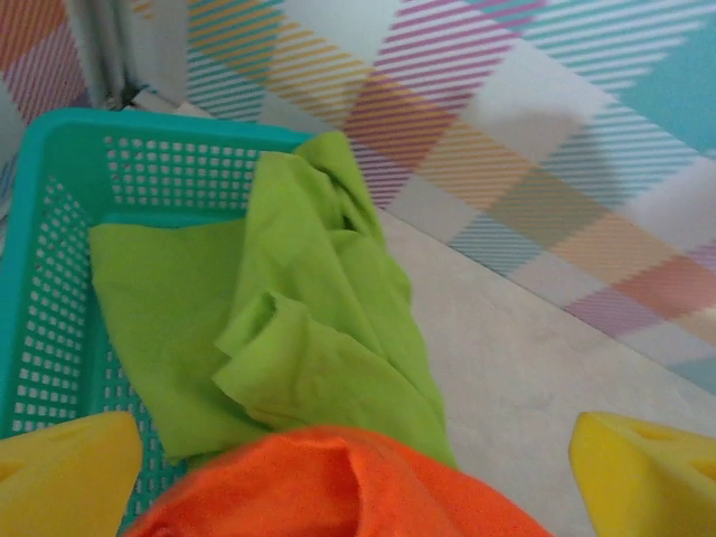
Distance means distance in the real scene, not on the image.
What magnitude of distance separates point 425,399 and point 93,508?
0.240m

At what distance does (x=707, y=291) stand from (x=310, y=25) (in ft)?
1.553

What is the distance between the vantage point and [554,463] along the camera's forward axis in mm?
479

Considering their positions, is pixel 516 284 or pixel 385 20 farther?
pixel 516 284

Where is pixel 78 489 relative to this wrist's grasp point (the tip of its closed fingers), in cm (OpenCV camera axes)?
(-4.8, 0.2, -1.8)

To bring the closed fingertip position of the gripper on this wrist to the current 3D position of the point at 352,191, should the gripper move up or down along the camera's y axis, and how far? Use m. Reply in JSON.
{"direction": "up", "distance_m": 0.103}

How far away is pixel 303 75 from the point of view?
41.5 cm

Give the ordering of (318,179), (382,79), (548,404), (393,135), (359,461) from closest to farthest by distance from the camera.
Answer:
(359,461) → (318,179) → (382,79) → (393,135) → (548,404)

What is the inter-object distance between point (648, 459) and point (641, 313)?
0.538 metres

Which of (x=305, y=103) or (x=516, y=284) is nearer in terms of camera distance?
(x=305, y=103)

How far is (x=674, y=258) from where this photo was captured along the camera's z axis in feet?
1.423

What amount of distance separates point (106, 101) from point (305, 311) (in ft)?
1.370

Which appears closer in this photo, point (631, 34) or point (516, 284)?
point (631, 34)

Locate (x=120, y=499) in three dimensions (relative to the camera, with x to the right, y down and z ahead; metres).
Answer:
(-0.046, 0.046, 0.087)

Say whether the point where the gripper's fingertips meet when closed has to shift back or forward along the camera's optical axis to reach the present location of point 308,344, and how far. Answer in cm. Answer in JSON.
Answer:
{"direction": "forward", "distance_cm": 16.3}

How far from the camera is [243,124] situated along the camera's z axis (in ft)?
1.264

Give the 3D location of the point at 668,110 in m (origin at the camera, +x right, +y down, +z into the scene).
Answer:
(0.234, -0.118, 0.321)

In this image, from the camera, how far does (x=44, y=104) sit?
0.428 metres

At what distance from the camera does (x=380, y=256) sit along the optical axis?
34.2cm

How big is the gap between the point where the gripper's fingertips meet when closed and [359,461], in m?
0.113

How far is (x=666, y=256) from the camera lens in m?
0.435

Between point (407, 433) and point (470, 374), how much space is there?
0.233m

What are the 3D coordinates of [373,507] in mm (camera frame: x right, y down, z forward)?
(9, 103, 189)

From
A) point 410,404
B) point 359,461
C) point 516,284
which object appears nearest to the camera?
point 359,461

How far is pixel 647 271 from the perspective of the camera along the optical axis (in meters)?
0.460

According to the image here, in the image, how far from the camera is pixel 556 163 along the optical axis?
39.4 centimetres

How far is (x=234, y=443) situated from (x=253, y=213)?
0.156m
